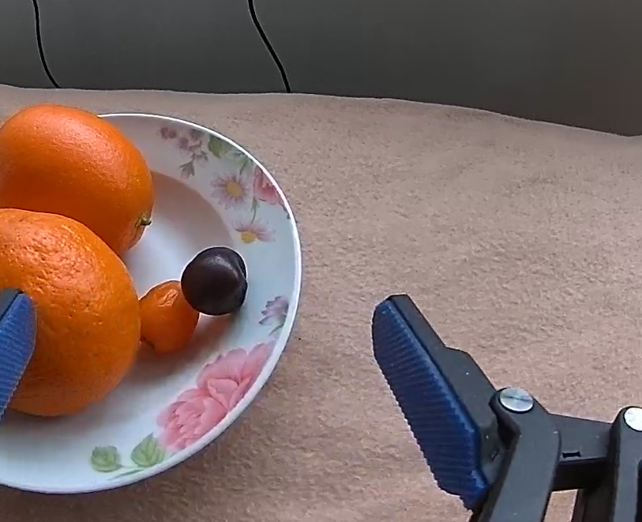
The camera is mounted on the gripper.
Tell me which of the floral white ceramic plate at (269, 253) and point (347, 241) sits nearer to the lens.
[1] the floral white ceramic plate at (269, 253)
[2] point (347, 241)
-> 1
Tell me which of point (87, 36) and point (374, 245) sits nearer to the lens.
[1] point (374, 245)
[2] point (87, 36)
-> 1
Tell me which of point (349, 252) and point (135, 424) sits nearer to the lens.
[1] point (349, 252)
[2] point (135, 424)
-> 2
